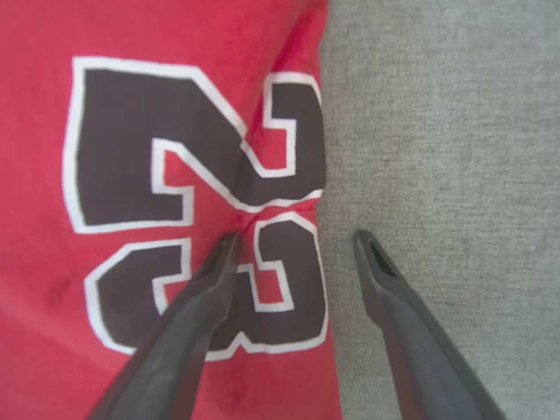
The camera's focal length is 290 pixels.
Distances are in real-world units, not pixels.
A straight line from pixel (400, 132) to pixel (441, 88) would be 17 mm long.
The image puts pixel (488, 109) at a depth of 85 mm.
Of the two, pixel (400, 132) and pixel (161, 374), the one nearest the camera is pixel (161, 374).
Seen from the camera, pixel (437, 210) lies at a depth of 90 mm.
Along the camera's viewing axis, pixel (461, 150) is 87 mm out.
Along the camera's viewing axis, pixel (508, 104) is 84 mm out.
